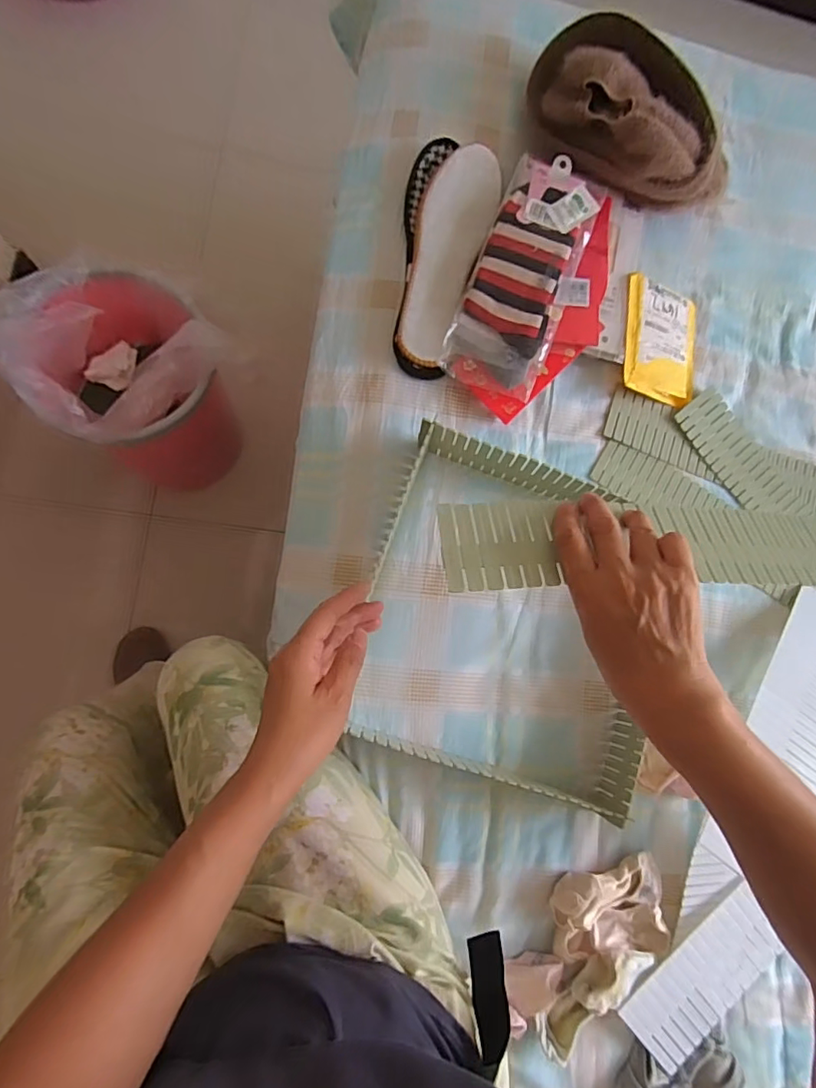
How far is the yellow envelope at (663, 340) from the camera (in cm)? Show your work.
Endpoints: (663, 287), (656, 401)
Physical span ≈ 13.3 cm
Apparent span = √((663 - 656)² + (401 - 287)²) = 114 px
Focal length ≈ 530 px
Depth = focal length × physical span / apparent span = 530 × 13.3 / 114 = 61.8 cm
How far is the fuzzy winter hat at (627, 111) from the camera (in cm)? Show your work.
Endpoints: (544, 48), (723, 191)
Physical span ≈ 25.4 cm
Apparent span = √((723 - 544)² + (191 - 48)²) = 229 px
Depth = focal length × physical span / apparent span = 530 × 25.4 / 229 = 58.8 cm
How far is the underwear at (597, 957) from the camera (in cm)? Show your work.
Endpoints: (657, 871), (512, 1032)
Physical span ≈ 21.6 cm
Apparent span = √((657 - 512)² + (1032 - 871)²) = 217 px
Depth = focal length × physical span / apparent span = 530 × 21.6 / 217 = 52.8 cm
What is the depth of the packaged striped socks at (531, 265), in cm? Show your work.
Endpoints: (563, 155), (470, 391)
Physical span ≈ 26.9 cm
Apparent span = √((563 - 470)² + (391 - 155)²) = 254 px
Depth = focal length × physical span / apparent span = 530 × 26.9 / 254 = 56.1 cm
